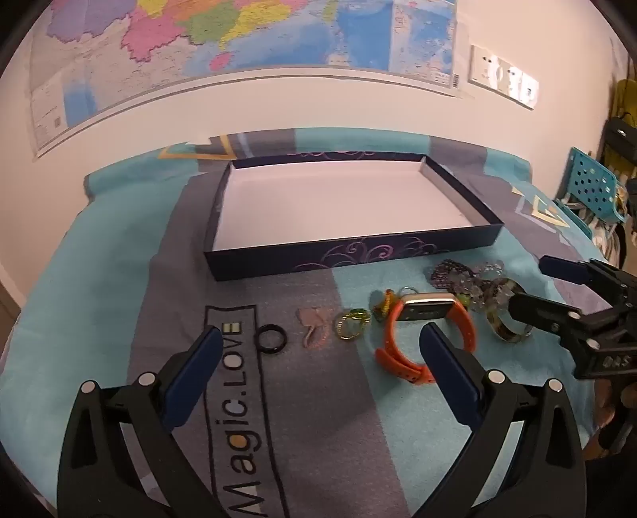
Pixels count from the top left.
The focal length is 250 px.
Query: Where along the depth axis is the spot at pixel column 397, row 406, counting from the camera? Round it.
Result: Around 0.12 m.
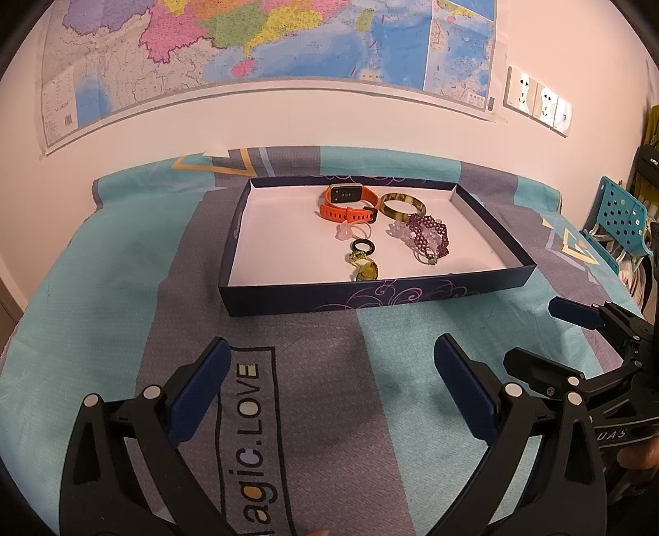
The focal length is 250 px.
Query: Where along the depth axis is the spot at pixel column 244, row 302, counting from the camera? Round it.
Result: Around 0.17 m.
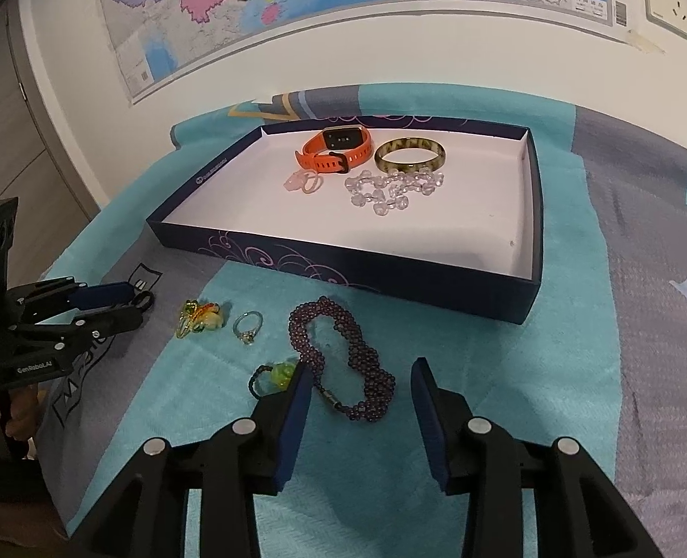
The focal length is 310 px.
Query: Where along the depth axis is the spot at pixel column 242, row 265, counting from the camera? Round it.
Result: Around 0.21 m.
